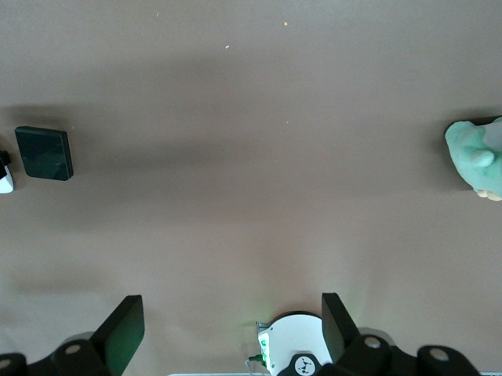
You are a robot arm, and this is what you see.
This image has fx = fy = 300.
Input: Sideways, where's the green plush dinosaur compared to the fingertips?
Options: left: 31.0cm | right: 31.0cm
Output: right: 31.0cm
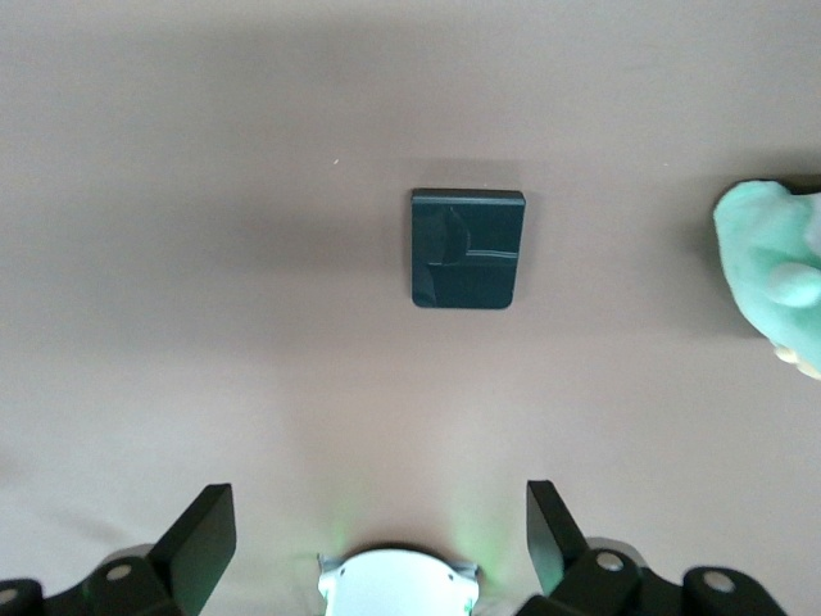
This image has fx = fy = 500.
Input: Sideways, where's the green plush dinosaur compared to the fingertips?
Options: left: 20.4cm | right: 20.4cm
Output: right: 20.4cm
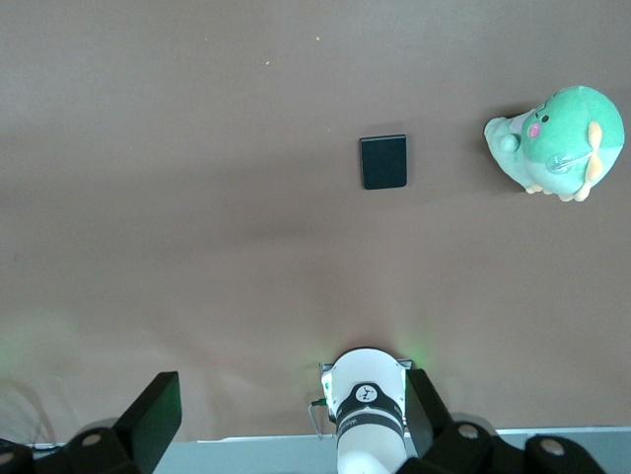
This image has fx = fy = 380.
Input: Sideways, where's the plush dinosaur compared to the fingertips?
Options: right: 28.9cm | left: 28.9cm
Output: right: 28.9cm
